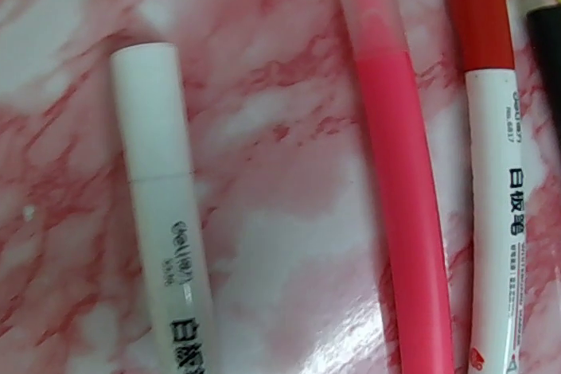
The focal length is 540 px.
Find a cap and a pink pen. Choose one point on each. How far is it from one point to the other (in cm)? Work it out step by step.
Cap: at (146, 72), depth ≈ 12.0 cm
Pink pen: at (387, 78), depth ≈ 12.7 cm
Gap in the image plane ≈ 5.9 cm
Depth gap = 12.7 - 12.0 = 0.7 cm
Distance = sqrt(gap in the image plane^2 + depth gap^2) = sqrt(5.9^2 + 0.7^2) = 5.9 cm
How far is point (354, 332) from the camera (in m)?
0.145
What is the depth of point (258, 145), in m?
0.137
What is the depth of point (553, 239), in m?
0.151
